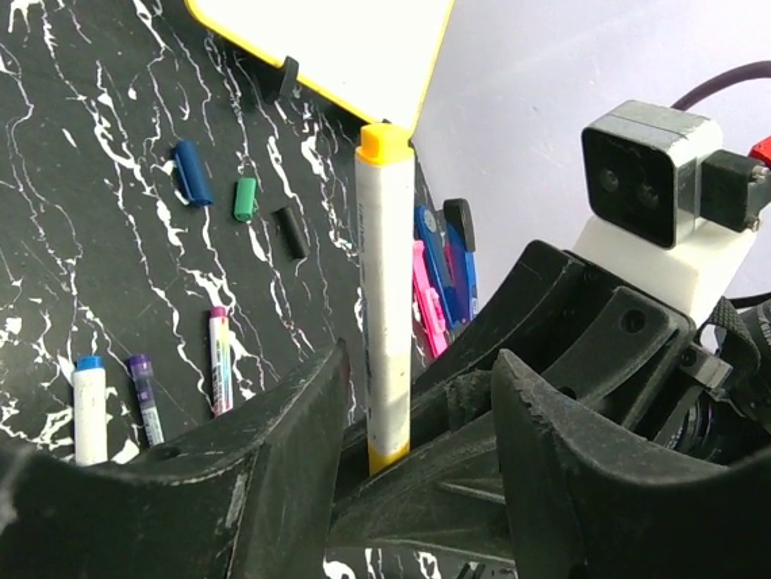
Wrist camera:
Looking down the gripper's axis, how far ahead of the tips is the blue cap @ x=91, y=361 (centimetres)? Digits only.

5.4

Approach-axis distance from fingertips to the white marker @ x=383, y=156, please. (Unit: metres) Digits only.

0.013

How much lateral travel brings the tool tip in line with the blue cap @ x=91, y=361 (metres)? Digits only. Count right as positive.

-0.156

